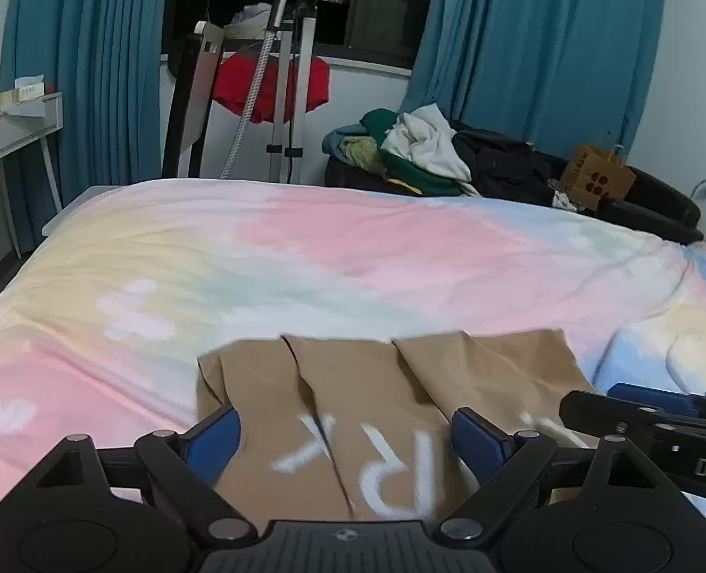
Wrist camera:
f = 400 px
Guess how far the surface at (7, 347) is from the lens. Report lengths in millimetres. Answer in a sentence.
That's 233 millimeters.

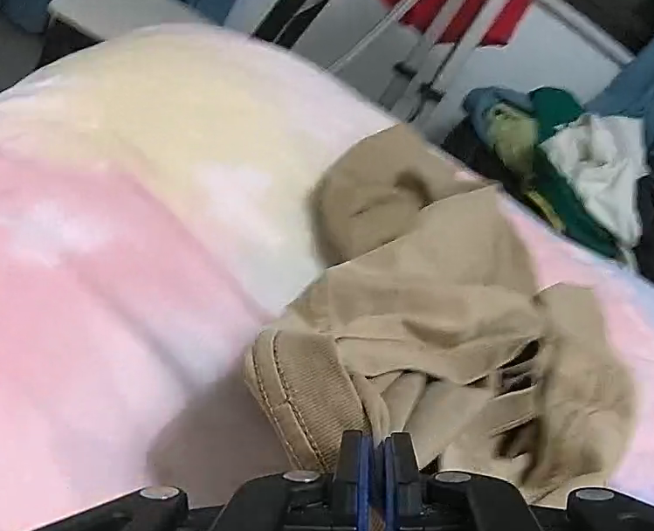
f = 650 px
Guess how far the surface at (583, 63) is from the lens. Report lengths in millimetres. Answer in a sentence.
That's 1702 millimeters.

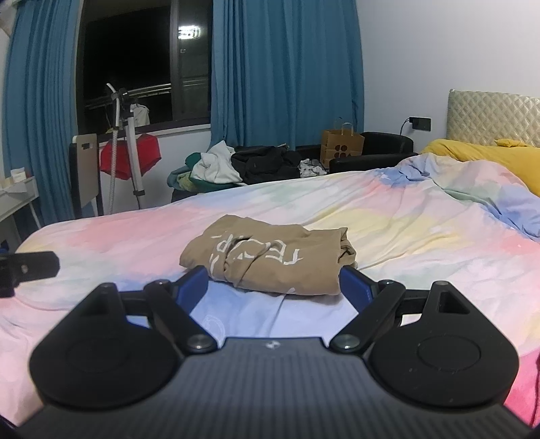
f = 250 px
Guess how far the surface at (353, 107) is from the lens. Report lengths in millimetres. Answer in a sentence.
That's 2025 millimeters.

